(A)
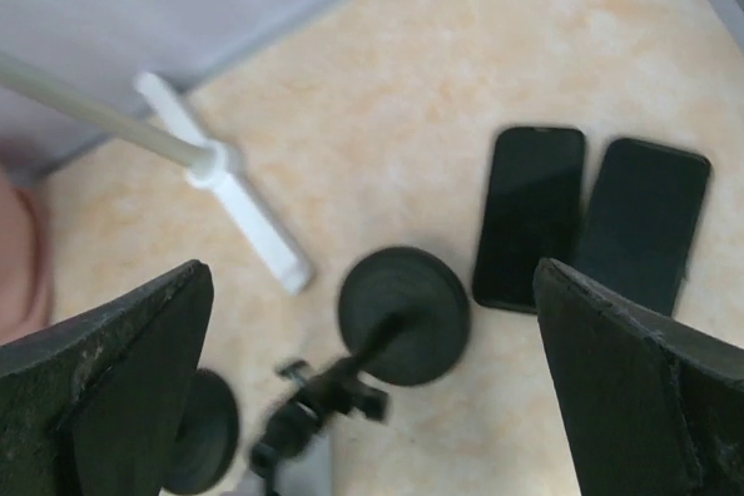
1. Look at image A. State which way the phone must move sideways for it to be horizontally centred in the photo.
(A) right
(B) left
(B)
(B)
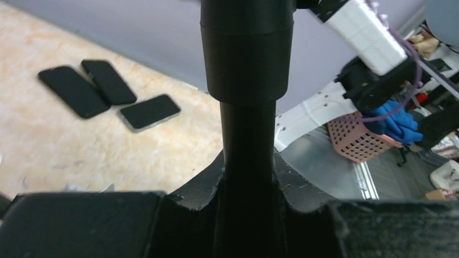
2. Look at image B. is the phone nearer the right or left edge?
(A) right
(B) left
(B)
